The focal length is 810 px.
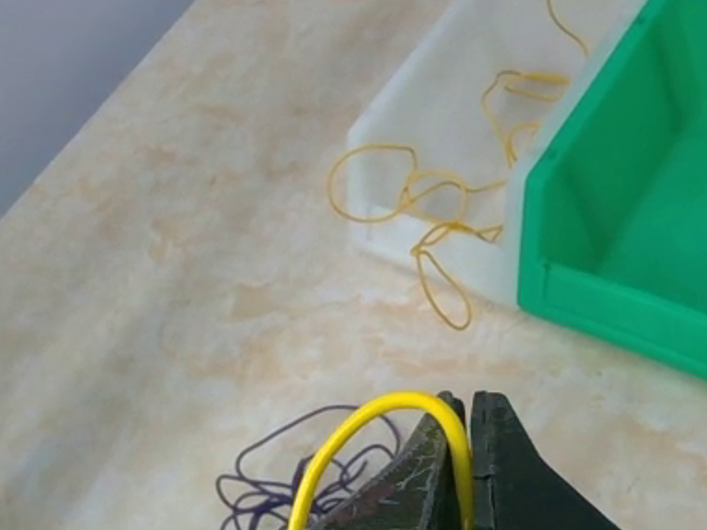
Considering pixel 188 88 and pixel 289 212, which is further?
pixel 188 88

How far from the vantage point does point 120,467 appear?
1.639 feet

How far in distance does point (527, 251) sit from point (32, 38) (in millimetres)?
577

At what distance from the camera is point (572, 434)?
0.36 metres

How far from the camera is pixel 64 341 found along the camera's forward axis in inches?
23.63

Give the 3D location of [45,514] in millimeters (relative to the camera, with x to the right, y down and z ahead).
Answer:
(-179, 148, 508)

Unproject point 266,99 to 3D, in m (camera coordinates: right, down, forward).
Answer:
(-0.064, -0.129, 0.655)

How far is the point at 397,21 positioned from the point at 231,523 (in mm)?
391

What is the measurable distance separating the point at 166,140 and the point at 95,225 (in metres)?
0.09

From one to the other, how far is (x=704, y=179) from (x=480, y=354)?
15.0 centimetres

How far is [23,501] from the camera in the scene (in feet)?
1.72

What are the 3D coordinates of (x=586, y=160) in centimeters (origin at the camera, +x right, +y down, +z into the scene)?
(11.1, -5.0, 37.1)

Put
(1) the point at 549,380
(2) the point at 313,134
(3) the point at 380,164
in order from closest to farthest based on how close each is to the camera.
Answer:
(1) the point at 549,380, (3) the point at 380,164, (2) the point at 313,134

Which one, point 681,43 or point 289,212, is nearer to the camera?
point 681,43

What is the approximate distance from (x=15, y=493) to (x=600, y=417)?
0.37 m

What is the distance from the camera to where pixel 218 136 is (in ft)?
2.16

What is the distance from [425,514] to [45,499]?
0.48 meters

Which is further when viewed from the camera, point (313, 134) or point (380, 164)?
point (313, 134)

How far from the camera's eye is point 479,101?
0.49m

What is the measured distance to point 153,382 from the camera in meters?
0.53

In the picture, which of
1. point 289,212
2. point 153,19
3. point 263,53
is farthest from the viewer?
point 153,19

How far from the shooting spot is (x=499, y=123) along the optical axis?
50.2cm

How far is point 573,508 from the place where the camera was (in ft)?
0.28
